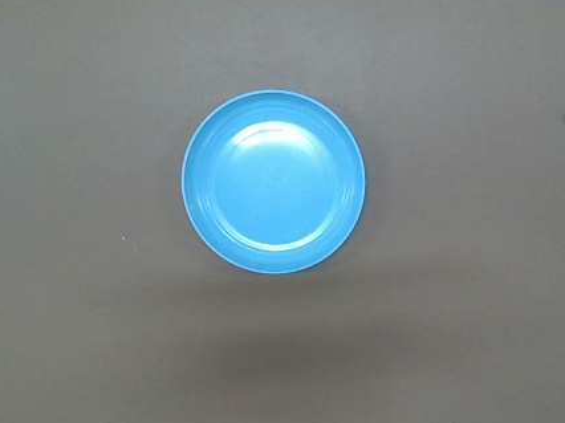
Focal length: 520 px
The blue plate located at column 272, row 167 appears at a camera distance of 56.8 centimeters.
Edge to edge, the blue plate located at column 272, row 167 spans 19.7 centimeters.
